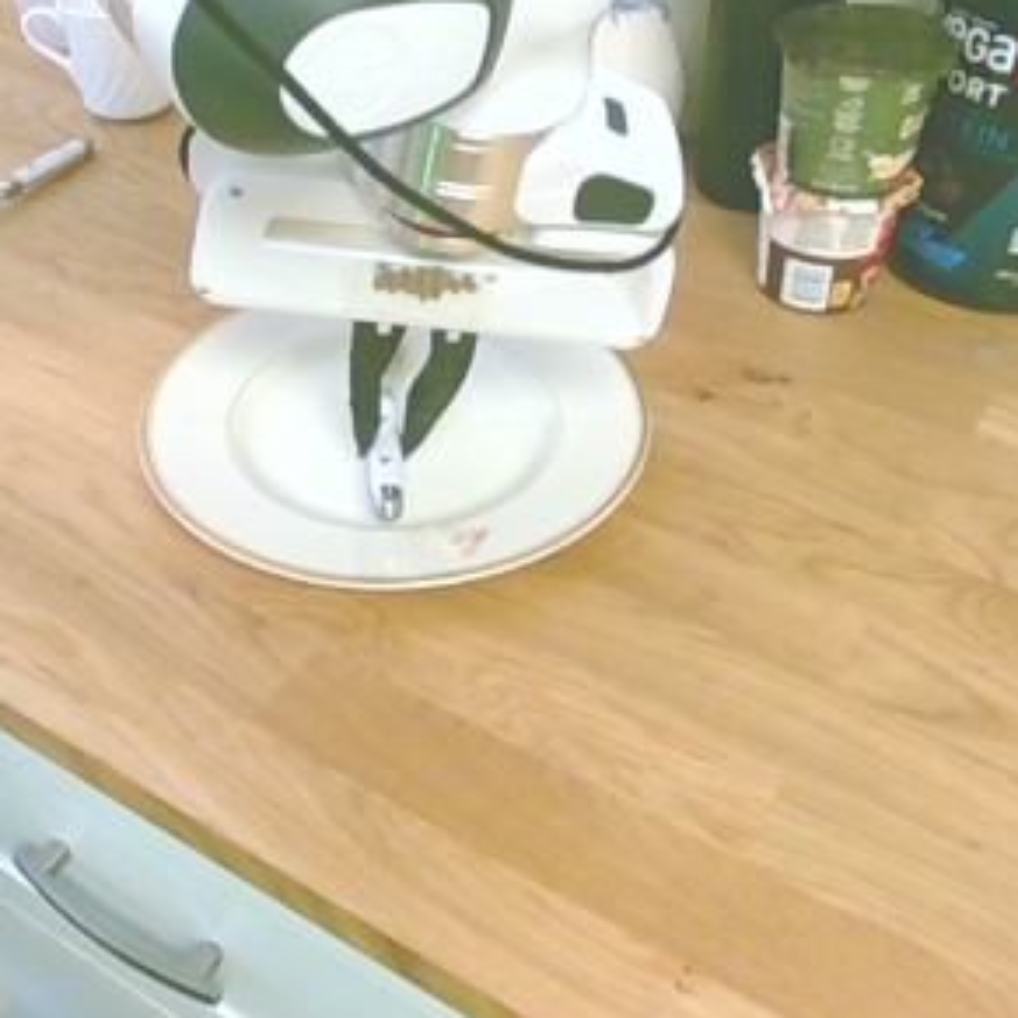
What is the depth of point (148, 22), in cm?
39.6
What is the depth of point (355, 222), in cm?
54.1
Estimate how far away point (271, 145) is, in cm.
41.3
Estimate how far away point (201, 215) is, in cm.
53.8
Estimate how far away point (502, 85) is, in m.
0.463
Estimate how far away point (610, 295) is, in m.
0.564
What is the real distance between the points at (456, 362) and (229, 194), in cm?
13.2
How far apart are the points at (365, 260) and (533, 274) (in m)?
0.068
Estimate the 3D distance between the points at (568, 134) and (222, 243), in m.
0.145
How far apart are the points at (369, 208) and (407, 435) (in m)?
0.141
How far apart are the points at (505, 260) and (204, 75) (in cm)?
19.3
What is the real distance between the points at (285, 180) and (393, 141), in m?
0.055
